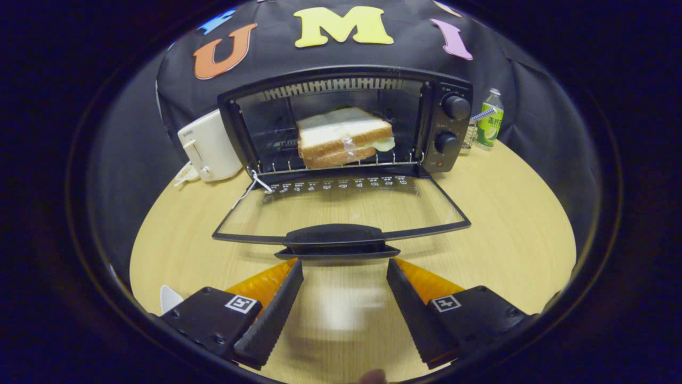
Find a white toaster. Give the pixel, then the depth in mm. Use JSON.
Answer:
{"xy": [210, 146], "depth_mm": 231}

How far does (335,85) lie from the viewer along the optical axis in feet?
0.51

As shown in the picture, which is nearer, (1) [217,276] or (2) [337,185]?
(1) [217,276]

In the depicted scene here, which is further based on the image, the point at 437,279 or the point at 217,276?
the point at 217,276

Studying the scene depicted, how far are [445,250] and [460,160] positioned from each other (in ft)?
0.78

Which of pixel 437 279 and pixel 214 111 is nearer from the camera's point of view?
pixel 437 279

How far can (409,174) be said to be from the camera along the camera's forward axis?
25.4 centimetres

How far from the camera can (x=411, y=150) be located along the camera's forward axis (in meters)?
0.23

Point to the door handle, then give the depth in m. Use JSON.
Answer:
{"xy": [335, 240], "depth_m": 0.145}

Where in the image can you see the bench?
[511, 213]

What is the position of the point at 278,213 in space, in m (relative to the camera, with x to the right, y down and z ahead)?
(-0.094, 0.030, 0.224)

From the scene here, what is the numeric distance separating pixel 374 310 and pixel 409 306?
0.07m

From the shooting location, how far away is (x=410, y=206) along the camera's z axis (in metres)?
0.22

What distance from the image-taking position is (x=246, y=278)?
15.2cm

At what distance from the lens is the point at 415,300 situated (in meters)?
0.07

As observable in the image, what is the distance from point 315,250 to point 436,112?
0.742ft

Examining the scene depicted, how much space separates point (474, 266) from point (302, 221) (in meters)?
0.23

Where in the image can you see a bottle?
[490, 120]

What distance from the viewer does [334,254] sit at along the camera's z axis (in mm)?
147

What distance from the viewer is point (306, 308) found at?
0.13 metres

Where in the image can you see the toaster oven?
(341,120)

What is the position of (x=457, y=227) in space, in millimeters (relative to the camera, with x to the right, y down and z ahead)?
(111, 37, 140)

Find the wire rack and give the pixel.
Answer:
[337,168]
